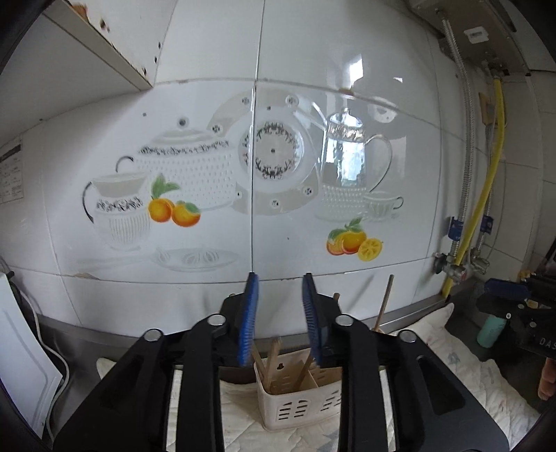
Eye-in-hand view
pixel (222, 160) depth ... 225 millimeters
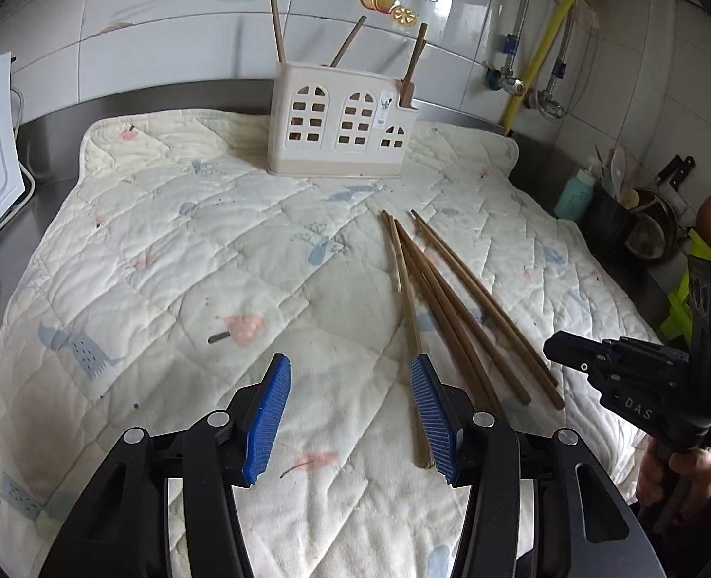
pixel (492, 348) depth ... 204 millimeters
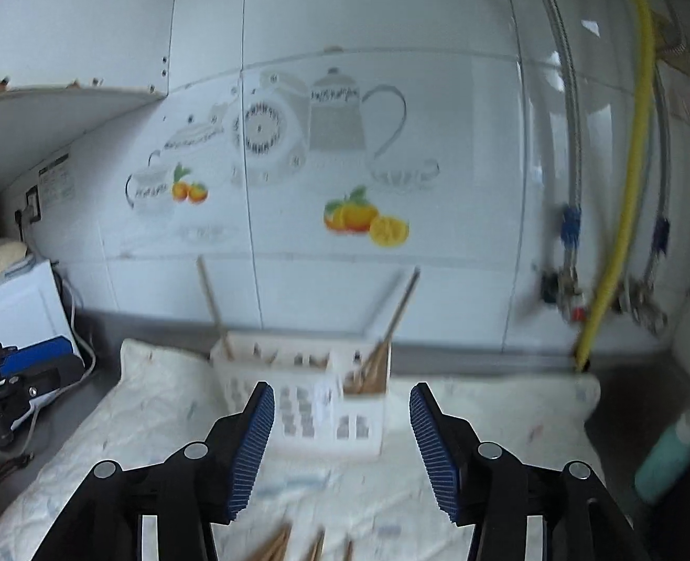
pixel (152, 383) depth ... 474 millimeters
